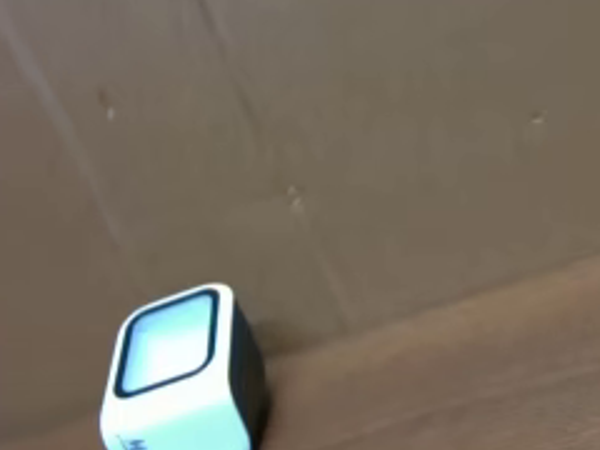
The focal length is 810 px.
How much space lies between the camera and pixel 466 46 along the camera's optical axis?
580 mm

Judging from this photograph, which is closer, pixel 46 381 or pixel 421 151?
pixel 421 151

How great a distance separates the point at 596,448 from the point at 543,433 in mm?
38

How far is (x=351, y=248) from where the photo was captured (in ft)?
2.144

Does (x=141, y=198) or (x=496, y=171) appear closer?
(x=496, y=171)

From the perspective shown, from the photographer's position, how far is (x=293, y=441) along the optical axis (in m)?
0.538

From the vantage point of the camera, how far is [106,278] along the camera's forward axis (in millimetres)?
710

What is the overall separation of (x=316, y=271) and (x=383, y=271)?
0.179ft

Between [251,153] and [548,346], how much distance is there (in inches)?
10.73

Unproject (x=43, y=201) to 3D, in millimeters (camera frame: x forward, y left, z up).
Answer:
(697, 194, 17)

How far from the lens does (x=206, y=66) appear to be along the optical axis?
2.066 ft

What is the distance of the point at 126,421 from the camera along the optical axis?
0.541 m

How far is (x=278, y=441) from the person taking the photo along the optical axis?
1.794ft

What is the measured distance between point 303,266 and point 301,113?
4.85 inches

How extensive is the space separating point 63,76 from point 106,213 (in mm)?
107

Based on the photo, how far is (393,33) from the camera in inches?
23.22

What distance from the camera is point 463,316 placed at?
1.975 feet

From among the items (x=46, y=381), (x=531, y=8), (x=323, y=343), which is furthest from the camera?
(x=46, y=381)

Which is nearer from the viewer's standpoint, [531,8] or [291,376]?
[531,8]

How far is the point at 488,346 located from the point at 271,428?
6.30 inches

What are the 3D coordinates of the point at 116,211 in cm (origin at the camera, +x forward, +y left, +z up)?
(68.7, 13.9, 0.9)

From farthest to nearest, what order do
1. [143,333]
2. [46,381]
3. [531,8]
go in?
1. [46,381]
2. [143,333]
3. [531,8]

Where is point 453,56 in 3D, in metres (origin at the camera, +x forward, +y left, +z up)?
(0.584, -0.111, 0.121)
